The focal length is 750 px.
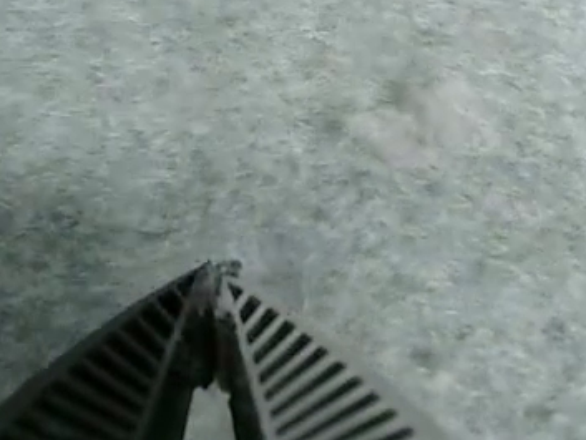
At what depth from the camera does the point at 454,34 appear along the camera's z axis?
0.265 m

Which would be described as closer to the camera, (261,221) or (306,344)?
(306,344)

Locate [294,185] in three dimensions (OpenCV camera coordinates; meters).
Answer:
(0.000, -0.010, 0.221)

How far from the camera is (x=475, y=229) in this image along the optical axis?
0.743 feet

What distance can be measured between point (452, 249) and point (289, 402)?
136 mm

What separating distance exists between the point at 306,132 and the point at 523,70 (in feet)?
0.277

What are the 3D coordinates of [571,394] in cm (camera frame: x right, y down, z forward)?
(7.3, 4.6, 20.7)

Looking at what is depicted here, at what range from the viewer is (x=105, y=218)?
204 millimetres

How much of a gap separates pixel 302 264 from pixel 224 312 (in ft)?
0.303

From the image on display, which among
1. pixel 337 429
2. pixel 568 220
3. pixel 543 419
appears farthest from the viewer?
pixel 568 220

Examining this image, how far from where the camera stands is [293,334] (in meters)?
0.108

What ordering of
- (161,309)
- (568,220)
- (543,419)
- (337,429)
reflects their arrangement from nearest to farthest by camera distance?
(337,429) → (161,309) → (543,419) → (568,220)

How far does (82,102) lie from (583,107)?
0.165 m

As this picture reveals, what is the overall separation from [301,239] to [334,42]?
0.077m

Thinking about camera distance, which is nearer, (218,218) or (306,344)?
(306,344)

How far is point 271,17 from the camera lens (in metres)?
0.252

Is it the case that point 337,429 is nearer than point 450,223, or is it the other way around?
point 337,429

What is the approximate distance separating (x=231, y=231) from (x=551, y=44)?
0.141 meters

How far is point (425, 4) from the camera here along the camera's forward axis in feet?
0.884

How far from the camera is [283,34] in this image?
0.249 metres

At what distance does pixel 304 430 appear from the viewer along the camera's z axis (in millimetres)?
90

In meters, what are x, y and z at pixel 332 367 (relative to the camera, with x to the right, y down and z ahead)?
(0.005, 0.020, 0.101)

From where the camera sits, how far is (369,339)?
20.3 cm
